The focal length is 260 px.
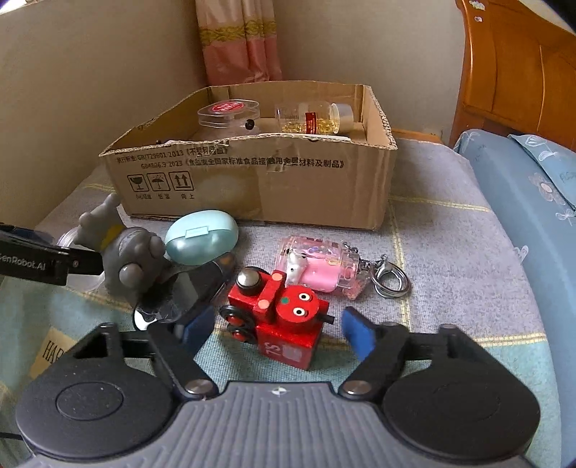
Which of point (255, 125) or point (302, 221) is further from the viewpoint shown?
point (255, 125)

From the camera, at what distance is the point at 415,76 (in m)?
0.797

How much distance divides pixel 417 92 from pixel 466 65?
0.264m

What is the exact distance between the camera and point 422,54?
2.367 ft

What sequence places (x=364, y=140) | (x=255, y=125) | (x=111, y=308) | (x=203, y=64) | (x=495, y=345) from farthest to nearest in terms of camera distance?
(x=203, y=64)
(x=255, y=125)
(x=364, y=140)
(x=111, y=308)
(x=495, y=345)

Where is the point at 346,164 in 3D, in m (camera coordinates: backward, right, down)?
(-0.171, 0.046, -0.056)

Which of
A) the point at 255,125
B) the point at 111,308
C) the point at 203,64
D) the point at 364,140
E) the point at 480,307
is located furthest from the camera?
the point at 203,64

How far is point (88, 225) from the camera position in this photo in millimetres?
144

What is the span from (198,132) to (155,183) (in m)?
0.184

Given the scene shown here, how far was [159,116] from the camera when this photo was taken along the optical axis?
10.73 inches

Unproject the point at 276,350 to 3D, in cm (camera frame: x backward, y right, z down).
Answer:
(-12.1, -0.1, 4.9)

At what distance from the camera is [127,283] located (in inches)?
6.00

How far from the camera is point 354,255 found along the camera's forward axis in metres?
0.165

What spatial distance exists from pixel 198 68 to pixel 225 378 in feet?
2.904

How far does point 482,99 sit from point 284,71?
0.768 m

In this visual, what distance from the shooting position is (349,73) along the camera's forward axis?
34.21 inches

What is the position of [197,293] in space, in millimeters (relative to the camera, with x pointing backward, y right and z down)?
(-169, -53, 30)

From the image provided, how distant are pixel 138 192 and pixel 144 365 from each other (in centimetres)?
15.9

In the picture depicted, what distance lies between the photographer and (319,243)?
169 mm

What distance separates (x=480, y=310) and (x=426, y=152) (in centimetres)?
24.9

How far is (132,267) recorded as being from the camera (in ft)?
0.499

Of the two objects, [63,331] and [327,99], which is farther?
[327,99]
